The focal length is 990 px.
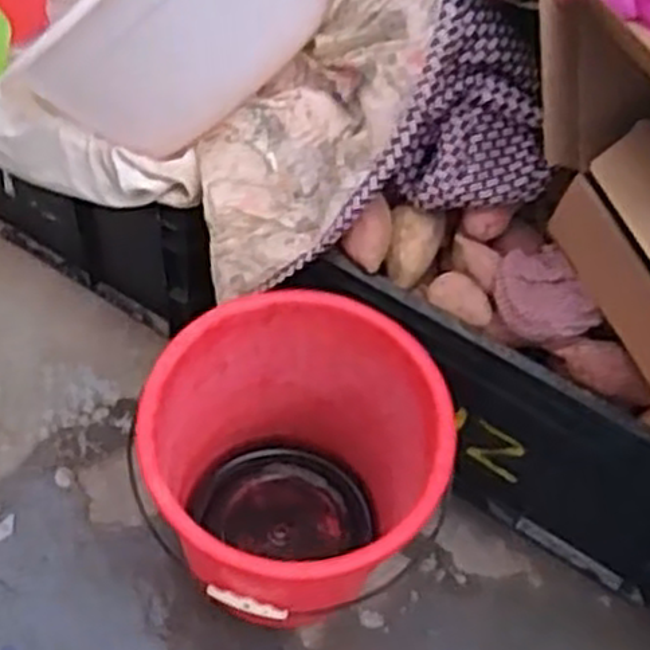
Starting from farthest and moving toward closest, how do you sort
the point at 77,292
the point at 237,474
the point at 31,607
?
1. the point at 77,292
2. the point at 237,474
3. the point at 31,607

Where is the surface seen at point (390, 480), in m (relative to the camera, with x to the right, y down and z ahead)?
(0.084, 0.204, 1.303)

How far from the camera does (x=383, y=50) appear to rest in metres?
1.053

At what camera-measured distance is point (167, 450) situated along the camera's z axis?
111.4cm

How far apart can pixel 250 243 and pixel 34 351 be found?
46.3 cm

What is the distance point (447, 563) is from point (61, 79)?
0.764m

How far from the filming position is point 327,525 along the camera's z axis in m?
1.305

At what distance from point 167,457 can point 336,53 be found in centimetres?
49.0

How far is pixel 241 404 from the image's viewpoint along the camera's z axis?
124.2cm

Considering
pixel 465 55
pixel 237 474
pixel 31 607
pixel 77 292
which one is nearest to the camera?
pixel 465 55

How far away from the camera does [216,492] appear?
4.274ft

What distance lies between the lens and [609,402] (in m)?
1.054

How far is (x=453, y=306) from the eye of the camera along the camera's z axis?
1083 millimetres

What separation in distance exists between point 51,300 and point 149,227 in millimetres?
192

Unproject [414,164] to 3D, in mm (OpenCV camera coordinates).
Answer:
(93, -170, 1077)

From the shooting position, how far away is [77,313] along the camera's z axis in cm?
143.6

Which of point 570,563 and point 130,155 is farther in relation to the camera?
point 570,563

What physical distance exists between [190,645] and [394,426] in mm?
367

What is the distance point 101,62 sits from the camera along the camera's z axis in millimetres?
1126

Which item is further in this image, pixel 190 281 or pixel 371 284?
pixel 190 281

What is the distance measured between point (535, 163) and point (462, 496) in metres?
0.474

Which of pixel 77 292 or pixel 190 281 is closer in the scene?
pixel 190 281

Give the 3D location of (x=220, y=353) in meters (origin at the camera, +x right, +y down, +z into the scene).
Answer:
(-0.122, 0.034, 1.146)
